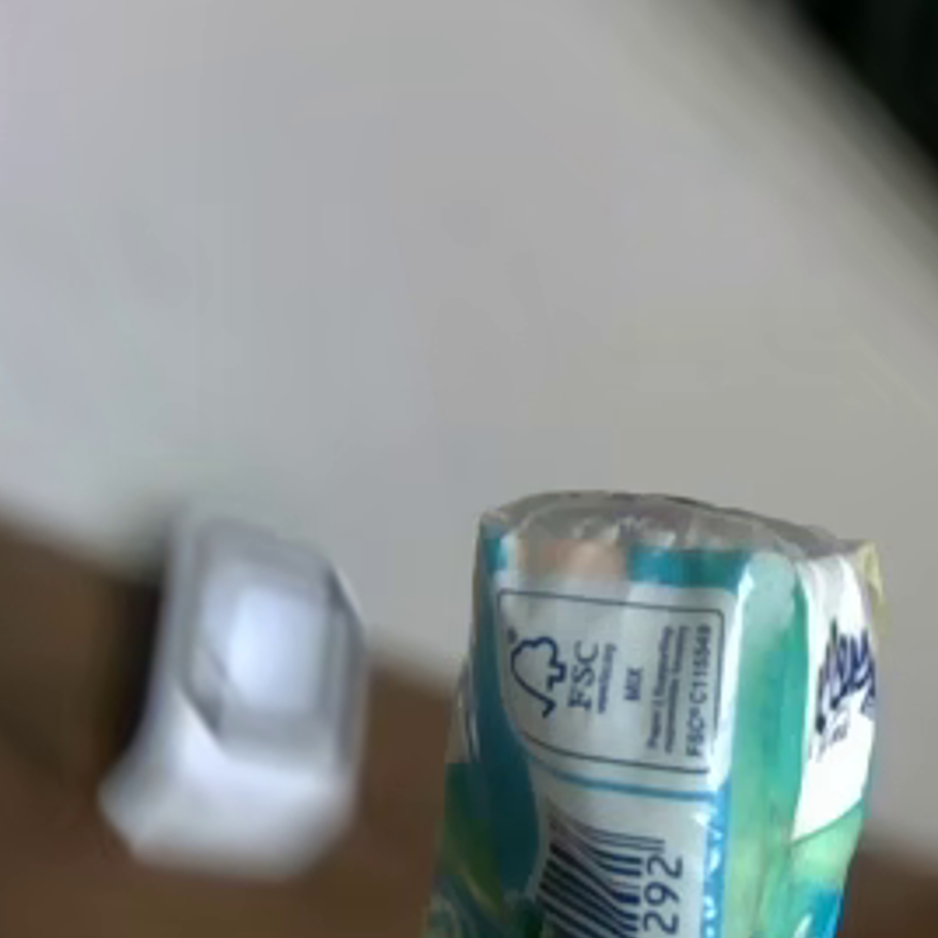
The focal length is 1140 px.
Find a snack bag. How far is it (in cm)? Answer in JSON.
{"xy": [663, 729], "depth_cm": 7.7}
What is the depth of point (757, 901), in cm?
8.5
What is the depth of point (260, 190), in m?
0.420
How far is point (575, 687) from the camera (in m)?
0.080
